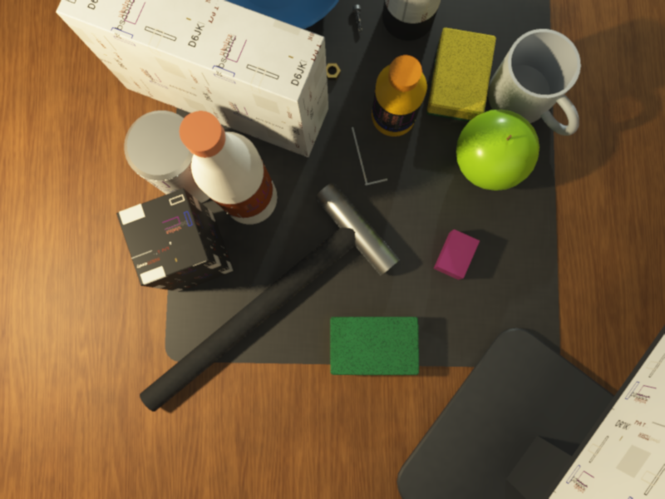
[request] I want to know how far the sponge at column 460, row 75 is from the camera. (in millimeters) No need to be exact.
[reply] 624 millimeters.
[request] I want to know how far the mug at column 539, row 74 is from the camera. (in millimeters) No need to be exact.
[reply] 650 millimeters.
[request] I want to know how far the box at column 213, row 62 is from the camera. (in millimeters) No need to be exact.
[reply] 485 millimeters.
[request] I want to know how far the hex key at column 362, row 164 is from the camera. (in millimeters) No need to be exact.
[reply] 642 millimeters.
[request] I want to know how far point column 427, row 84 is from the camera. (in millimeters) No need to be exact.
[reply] 655 millimeters.
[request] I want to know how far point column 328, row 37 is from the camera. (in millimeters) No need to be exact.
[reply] 663 millimeters.
